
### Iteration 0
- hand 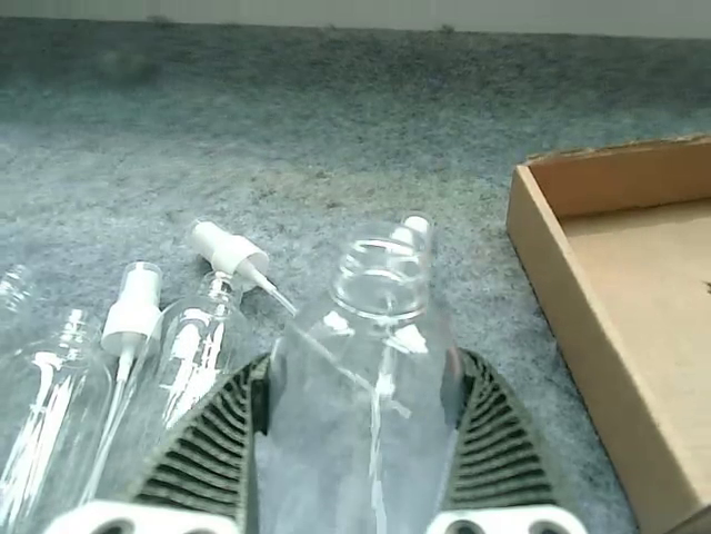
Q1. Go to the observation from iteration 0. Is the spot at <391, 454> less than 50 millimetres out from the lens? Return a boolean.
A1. False


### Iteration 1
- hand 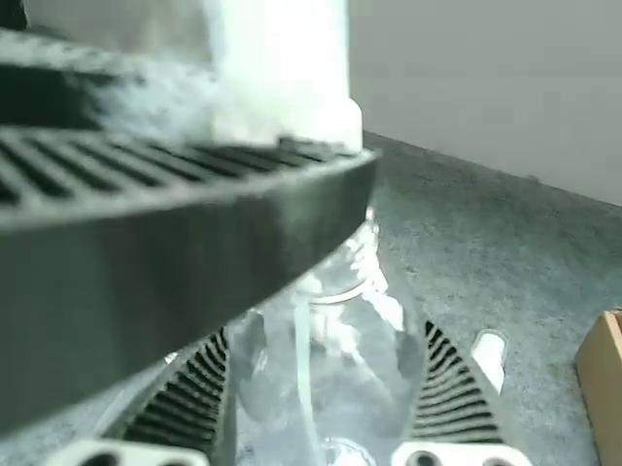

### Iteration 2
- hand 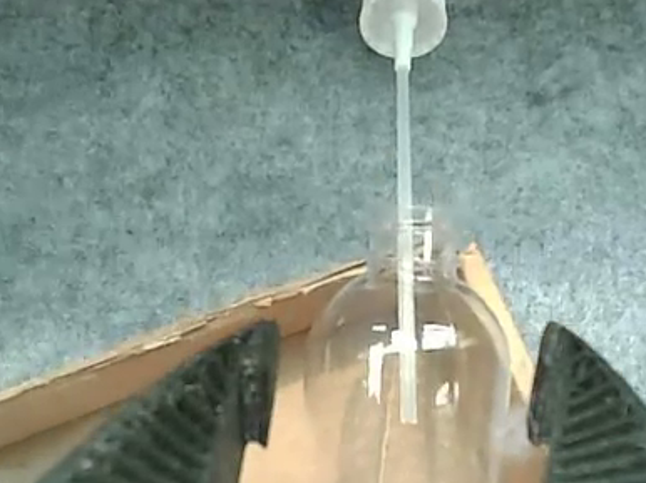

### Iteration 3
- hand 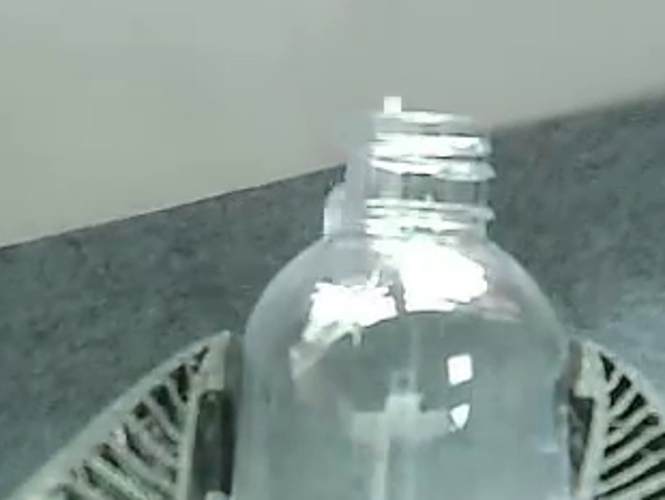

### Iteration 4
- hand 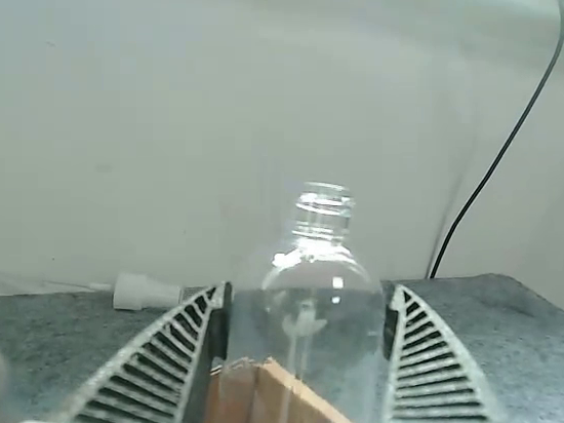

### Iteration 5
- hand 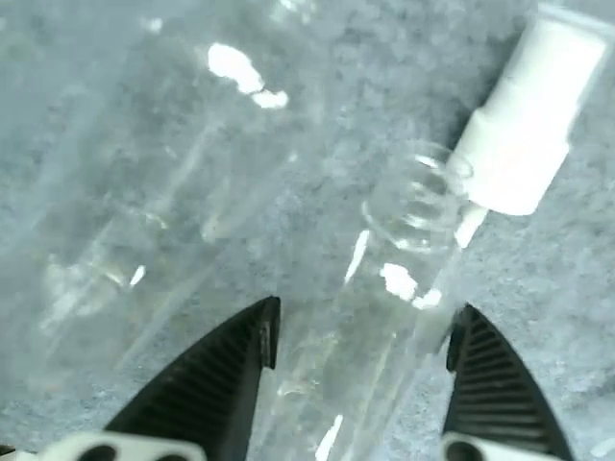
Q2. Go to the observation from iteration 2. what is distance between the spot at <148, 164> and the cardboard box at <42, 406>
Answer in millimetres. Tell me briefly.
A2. Roughly 70 millimetres.

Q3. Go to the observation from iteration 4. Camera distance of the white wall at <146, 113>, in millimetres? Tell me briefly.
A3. Maybe 292 millimetres.

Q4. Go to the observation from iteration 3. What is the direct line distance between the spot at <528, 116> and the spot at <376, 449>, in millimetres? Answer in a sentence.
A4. It's about 349 millimetres.

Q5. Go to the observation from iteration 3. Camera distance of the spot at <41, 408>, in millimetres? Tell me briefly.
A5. 358 millimetres or so.

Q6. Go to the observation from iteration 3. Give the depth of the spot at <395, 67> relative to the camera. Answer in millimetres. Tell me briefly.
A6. Depth: 394 millimetres.

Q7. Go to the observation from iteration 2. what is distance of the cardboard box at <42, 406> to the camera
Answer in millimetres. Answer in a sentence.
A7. I'd estimate 164 millimetres.

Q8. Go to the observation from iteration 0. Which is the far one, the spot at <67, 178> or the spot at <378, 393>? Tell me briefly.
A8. The spot at <67, 178>, by depth.

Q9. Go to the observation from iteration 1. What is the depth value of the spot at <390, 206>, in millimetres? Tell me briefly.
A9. About 363 millimetres from the camera.

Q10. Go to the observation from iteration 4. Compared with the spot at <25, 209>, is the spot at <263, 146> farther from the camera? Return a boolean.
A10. True

